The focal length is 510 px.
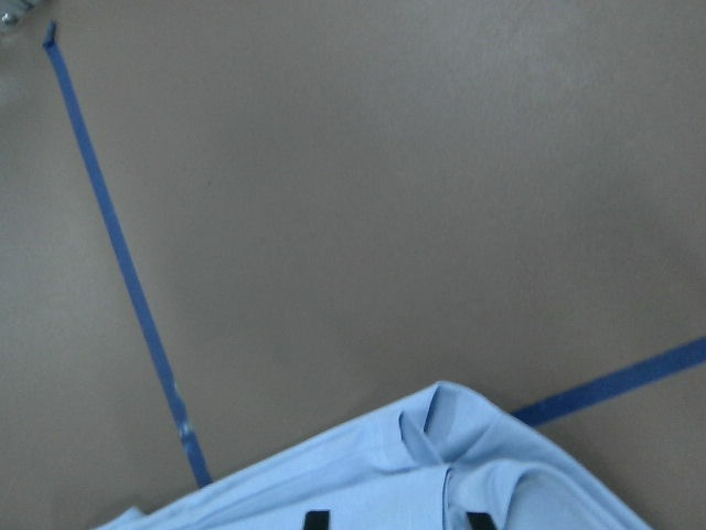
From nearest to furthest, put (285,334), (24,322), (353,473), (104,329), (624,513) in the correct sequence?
1. (624,513)
2. (353,473)
3. (285,334)
4. (104,329)
5. (24,322)

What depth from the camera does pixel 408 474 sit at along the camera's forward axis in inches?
9.41

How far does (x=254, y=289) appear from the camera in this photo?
0.935 feet

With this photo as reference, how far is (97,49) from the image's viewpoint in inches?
13.35

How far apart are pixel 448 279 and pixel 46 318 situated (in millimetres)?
262

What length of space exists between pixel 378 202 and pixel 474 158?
5.3 cm

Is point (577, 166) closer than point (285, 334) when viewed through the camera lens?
Yes

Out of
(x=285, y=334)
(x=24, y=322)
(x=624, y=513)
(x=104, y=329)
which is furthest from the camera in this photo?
(x=24, y=322)

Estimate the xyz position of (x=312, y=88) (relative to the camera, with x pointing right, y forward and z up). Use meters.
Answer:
(-0.023, 0.284, 0.097)

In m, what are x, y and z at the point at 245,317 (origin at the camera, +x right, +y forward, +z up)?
(-0.061, 0.285, -0.030)

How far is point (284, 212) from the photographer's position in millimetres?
283

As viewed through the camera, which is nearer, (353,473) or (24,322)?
(353,473)

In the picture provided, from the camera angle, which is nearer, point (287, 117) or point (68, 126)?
point (287, 117)

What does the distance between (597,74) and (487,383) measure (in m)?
0.15

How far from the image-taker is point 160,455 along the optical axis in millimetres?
296

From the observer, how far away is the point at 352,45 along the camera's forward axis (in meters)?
0.28

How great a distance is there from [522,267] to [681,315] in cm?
6.7

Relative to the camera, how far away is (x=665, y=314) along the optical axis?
0.22 metres

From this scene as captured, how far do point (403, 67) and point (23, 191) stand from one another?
0.890 feet

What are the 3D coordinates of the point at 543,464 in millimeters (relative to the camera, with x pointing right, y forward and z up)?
(84, 226, -89)

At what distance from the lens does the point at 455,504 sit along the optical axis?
0.749ft

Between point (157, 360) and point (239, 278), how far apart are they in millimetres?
72

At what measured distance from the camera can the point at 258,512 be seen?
26.9 cm
